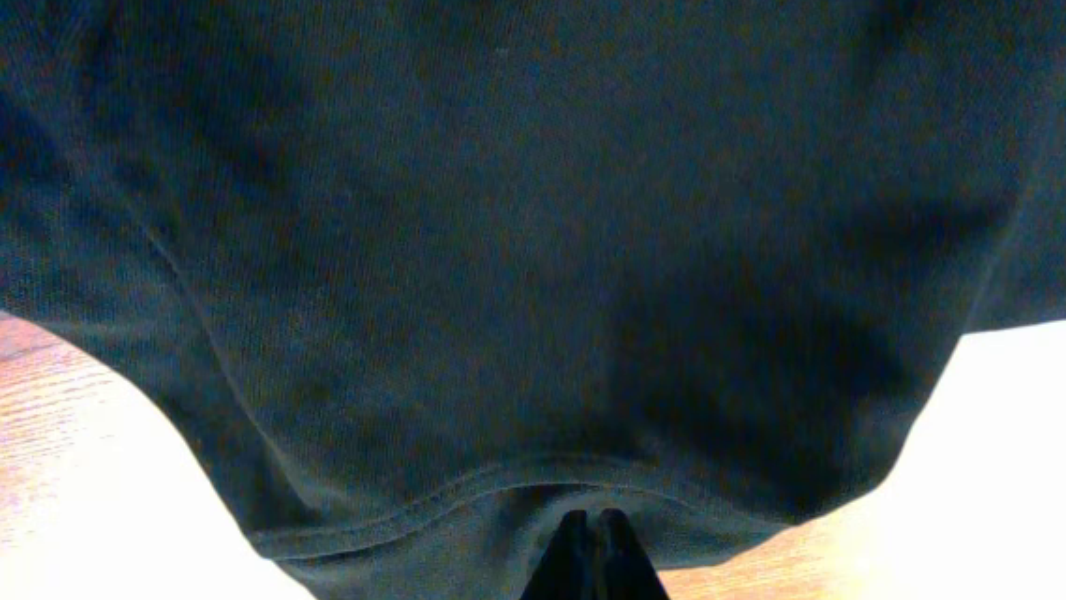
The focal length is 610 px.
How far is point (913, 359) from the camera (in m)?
0.141
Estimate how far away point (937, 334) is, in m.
0.140
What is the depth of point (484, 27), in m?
0.122
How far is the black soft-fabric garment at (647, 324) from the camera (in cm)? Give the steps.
Real span ≈ 25.2 cm
Edges: (38, 324), (1023, 324)
Span in pixels = 1023 − 38 = 985 px
Distance = focal length × real span ÷ span in pixels = 610 × 25.2 ÷ 985 = 15.6 cm
